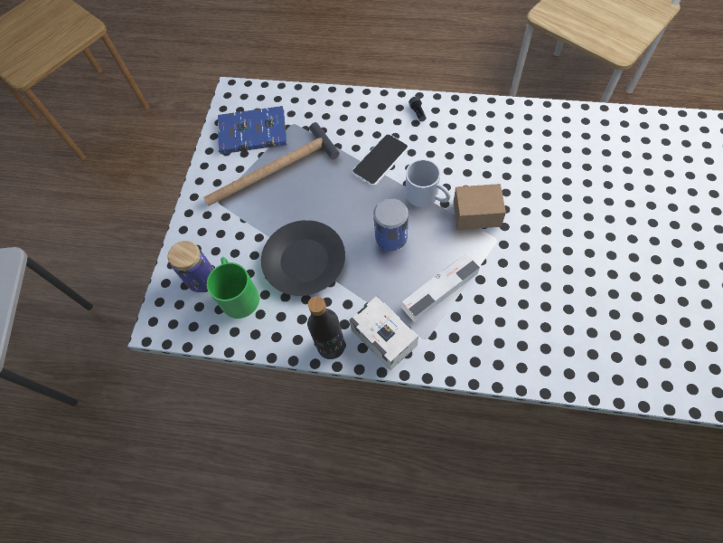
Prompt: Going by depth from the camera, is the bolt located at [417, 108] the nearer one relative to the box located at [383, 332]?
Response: No

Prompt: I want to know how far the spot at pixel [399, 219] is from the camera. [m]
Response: Roughly 1.16 metres

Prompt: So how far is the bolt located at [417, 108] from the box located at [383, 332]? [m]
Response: Roughly 0.62 metres

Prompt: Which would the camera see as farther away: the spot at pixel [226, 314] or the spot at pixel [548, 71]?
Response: The spot at pixel [548, 71]

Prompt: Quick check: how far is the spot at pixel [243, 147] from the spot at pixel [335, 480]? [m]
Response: Roughly 1.14 metres

